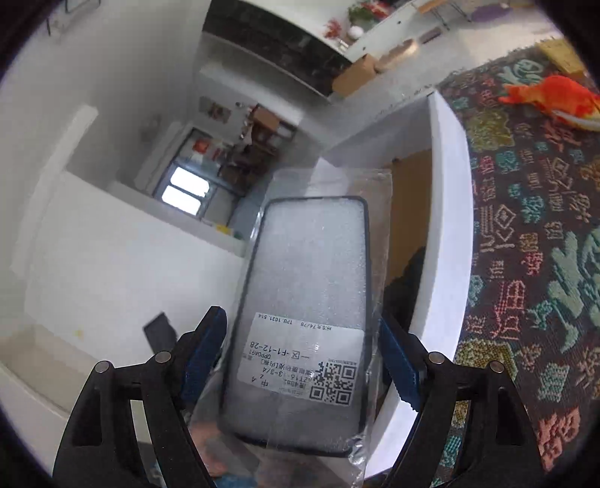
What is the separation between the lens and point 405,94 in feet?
4.56

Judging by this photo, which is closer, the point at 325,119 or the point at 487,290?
the point at 487,290

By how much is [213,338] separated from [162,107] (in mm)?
4628

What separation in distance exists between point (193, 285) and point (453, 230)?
1935 millimetres

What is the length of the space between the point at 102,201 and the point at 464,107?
2245 mm

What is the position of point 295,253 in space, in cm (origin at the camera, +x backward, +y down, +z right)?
(-12.0, 0.2, -0.1)

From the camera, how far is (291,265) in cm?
11.8

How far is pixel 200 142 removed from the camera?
4.70 metres

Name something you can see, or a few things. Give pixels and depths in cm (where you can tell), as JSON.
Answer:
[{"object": "orange plush toy", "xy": [551, 98]}, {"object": "bagged phone case", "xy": [311, 300], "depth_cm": 10.7}, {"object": "patterned rug", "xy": [532, 233]}]

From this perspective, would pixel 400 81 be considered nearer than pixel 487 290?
No

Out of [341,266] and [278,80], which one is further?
[278,80]

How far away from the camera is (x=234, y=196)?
16.667ft

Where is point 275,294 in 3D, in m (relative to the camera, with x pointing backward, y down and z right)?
(-0.111, 0.022, -0.011)

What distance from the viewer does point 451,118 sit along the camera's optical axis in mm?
239

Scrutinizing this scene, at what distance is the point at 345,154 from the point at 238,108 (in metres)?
4.43

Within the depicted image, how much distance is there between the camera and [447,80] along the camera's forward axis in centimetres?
33.6

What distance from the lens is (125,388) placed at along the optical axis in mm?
55

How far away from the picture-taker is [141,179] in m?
3.81
